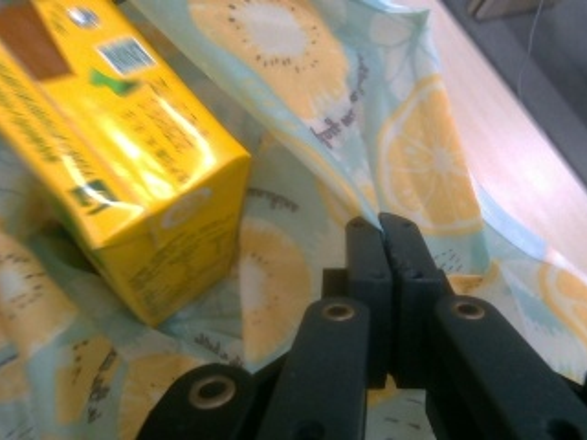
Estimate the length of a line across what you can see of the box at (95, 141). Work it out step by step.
Real size ≈ 4.0 cm
Endpoints: (43, 182), (179, 79)
Apparent size = √((179 − 43)² + (182 − 79)²) = 171 px
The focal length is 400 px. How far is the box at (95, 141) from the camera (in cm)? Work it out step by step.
Depth = focal length × real size / apparent size = 400 × 4.0 / 171 = 9.4 cm
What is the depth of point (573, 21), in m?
1.871
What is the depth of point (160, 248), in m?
0.108
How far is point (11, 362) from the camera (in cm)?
12.7
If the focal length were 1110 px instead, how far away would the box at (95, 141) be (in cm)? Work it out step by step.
Depth = focal length × real size / apparent size = 1110 × 4.0 / 171 = 26.0 cm
